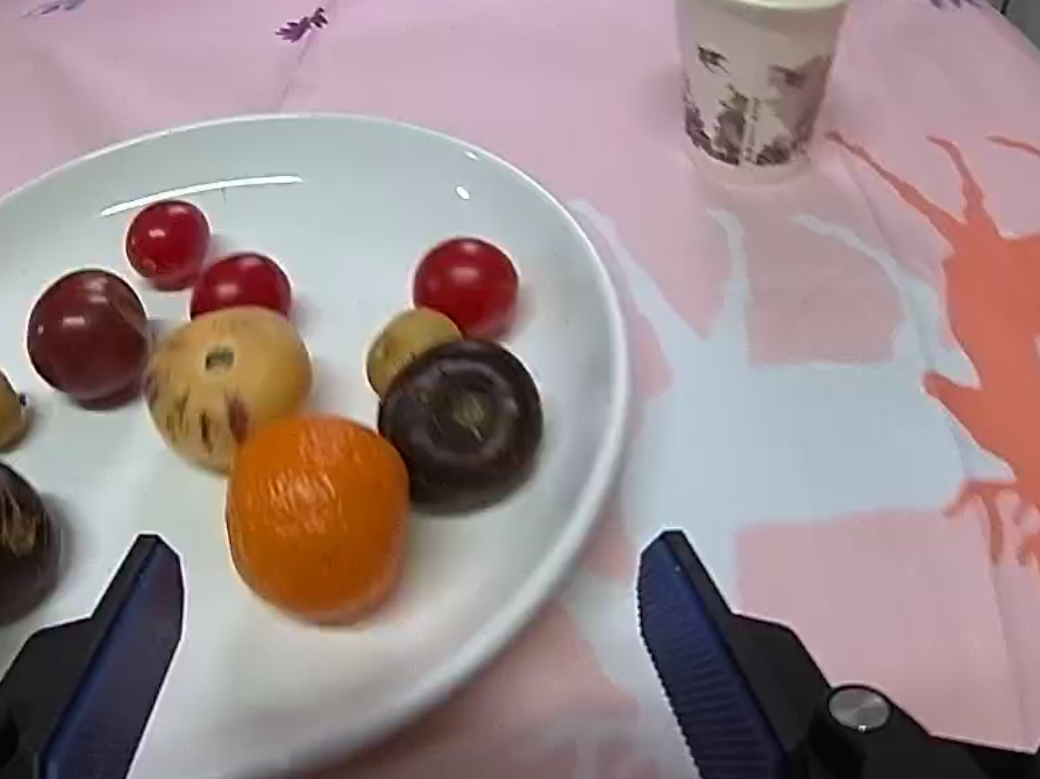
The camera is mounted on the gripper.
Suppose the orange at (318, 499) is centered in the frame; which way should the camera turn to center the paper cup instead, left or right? right
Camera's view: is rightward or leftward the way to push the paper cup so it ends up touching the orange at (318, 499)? leftward
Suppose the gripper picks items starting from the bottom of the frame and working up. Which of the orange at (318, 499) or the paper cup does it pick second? the paper cup
